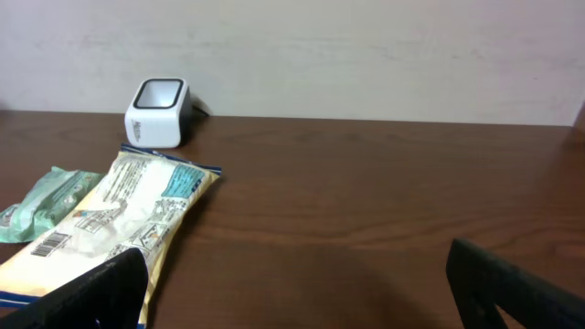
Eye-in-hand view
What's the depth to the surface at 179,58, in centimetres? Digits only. 55.8
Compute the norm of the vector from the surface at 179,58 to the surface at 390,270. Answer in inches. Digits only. 20.0
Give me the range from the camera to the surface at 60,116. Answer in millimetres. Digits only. 603
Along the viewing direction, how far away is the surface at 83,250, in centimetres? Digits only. 24.9
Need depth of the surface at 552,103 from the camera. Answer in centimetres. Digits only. 57.3
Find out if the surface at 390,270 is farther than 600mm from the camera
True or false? False.
